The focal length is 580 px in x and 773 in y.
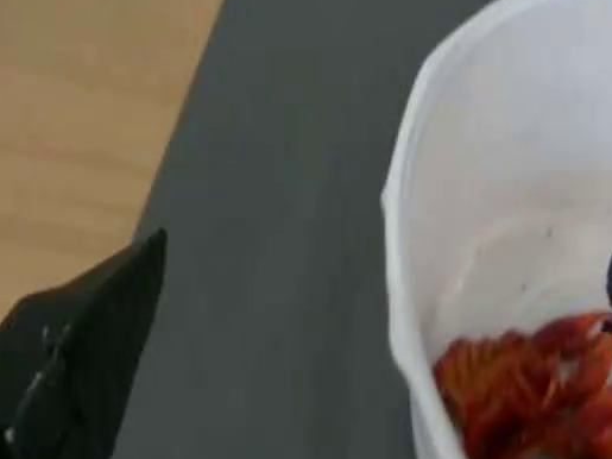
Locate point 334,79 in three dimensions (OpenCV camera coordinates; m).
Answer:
(0.018, -0.070, 0.364)

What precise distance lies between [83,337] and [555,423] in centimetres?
18.3

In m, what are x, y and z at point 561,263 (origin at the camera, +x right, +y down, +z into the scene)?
(0.127, 0.013, 0.279)

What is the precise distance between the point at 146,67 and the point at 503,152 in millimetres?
221

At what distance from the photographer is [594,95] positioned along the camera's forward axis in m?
0.253

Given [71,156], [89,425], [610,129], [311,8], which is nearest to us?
[89,425]

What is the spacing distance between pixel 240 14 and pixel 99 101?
0.337ft

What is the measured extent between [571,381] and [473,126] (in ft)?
0.290

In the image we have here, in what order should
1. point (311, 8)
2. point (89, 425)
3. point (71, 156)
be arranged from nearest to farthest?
point (89, 425) → point (71, 156) → point (311, 8)

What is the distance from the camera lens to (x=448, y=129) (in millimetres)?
233

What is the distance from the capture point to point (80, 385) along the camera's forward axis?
0.312 ft

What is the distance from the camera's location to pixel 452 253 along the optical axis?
0.256 metres

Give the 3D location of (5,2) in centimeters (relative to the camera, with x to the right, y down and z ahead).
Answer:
(-19.8, -11.2, 39.8)

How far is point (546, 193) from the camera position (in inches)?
10.70

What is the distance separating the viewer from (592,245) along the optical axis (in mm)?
278

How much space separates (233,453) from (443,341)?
0.324ft

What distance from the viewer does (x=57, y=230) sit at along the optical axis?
30.2 cm

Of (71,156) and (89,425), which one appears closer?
(89,425)

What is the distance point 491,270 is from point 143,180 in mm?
186

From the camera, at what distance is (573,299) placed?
26.6cm

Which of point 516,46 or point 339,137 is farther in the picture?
point 339,137

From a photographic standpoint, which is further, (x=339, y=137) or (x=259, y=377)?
(x=339, y=137)

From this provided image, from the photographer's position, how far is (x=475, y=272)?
26.6cm
